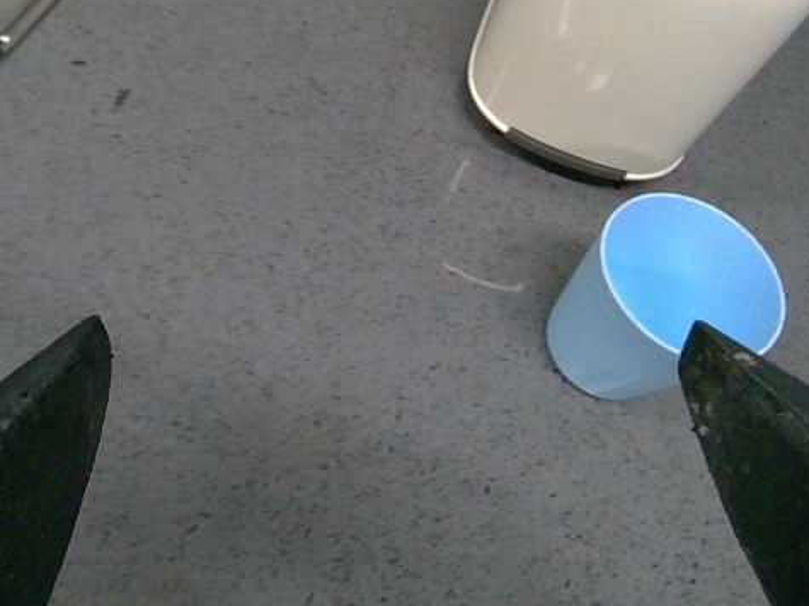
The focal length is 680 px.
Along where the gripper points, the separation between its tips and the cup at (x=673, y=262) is 0.183 m.
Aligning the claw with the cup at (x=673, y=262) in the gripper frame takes 0.152 m to the right and 0.107 m down.
